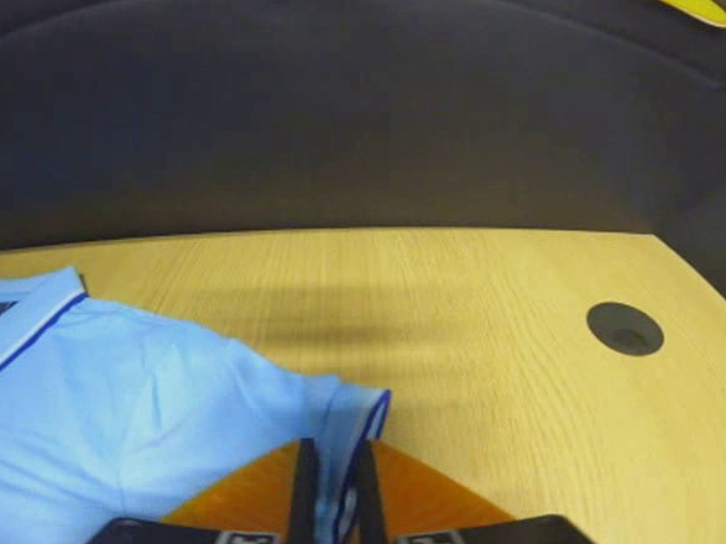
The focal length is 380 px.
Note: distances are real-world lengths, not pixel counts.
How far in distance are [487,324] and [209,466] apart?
0.543ft

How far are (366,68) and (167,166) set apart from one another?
0.501 ft

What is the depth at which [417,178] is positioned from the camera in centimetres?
26.4

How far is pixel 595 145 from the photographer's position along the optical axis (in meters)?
0.234

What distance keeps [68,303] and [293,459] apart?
0.197 meters

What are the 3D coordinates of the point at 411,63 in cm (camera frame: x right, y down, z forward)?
(3.2, -14.3, 18.6)

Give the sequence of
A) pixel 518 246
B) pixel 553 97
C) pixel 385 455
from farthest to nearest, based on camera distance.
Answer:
pixel 518 246
pixel 553 97
pixel 385 455

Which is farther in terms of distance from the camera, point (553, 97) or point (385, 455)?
point (553, 97)

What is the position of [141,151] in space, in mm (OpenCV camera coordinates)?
(-148, -100, 210)

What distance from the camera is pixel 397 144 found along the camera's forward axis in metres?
0.237

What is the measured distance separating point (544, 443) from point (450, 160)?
211 mm

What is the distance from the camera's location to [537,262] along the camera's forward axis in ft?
0.856

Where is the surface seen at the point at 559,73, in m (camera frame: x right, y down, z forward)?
(0.137, -0.158, 0.184)

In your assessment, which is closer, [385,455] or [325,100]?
[385,455]

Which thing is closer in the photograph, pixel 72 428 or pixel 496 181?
pixel 72 428

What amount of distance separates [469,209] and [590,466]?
23.2 centimetres

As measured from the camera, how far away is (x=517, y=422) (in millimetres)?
148

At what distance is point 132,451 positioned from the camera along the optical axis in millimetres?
123

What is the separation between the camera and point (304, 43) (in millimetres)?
170

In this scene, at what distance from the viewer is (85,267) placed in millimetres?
244

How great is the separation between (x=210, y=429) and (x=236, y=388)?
2.6 centimetres

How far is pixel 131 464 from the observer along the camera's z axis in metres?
0.118

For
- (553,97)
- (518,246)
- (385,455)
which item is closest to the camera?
(385,455)
